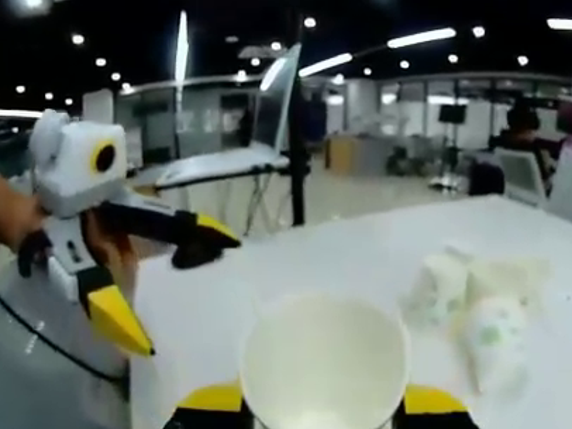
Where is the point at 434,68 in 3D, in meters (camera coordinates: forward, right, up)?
(4.851, 2.787, 2.980)

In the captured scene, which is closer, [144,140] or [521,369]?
[521,369]

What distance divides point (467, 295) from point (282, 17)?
4.836 meters

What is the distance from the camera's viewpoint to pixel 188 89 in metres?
5.831

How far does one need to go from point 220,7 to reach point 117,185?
4.460m

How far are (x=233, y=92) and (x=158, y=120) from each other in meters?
1.730

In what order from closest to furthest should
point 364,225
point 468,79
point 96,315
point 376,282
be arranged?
1. point 96,315
2. point 376,282
3. point 364,225
4. point 468,79

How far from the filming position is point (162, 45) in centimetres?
445.3

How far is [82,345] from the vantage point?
232 millimetres

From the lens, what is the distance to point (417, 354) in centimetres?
26.8

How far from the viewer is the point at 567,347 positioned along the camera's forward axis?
215 mm

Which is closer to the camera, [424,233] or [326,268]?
[326,268]

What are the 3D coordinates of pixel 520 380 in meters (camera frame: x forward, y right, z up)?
(0.176, 0.211, -0.145)

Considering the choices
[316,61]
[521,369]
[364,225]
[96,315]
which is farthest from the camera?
[316,61]

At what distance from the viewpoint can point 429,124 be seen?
5196 millimetres

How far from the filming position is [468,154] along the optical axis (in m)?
4.446

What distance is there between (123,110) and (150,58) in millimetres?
1501

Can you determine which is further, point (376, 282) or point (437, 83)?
point (437, 83)

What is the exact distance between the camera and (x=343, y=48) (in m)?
4.986

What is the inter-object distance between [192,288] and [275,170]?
282 mm

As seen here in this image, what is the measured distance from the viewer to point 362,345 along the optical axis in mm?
94

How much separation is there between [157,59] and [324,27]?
325.6cm

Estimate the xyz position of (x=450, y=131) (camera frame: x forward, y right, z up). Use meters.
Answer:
(4.934, 3.053, 1.669)
